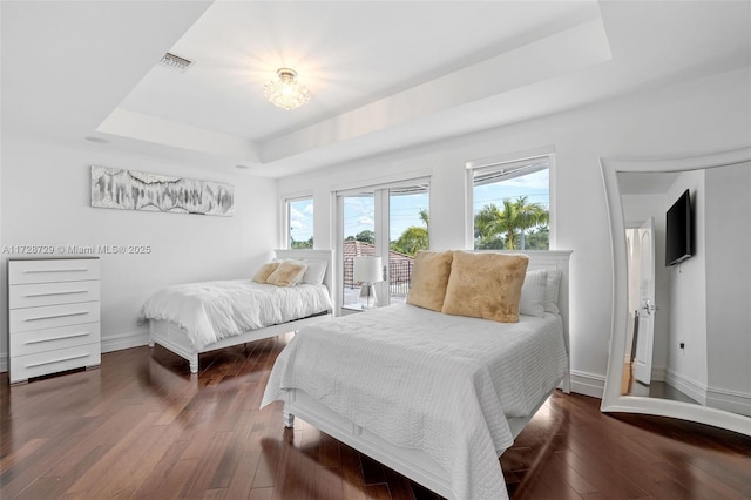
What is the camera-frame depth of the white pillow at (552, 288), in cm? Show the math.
Opposite edges: (553, 268), (551, 313)
True span parallel to the image plane ≈ 34.7 cm
Span in pixels = √((553 - 551)² + (313 - 268)²) = 45 px
Focal length ≈ 350 px
Depth = focal length · true span / span in pixels = 350 · 34.7 / 45 = 269.9 cm
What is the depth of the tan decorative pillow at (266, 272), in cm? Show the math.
Opposite edges: (273, 261), (257, 283)
True span parallel to the image plane ≈ 35.7 cm
Span in pixels = √((273 - 257)² + (283 - 261)²) = 27 px
Depth = focal length · true span / span in pixels = 350 · 35.7 / 27 = 462.8 cm
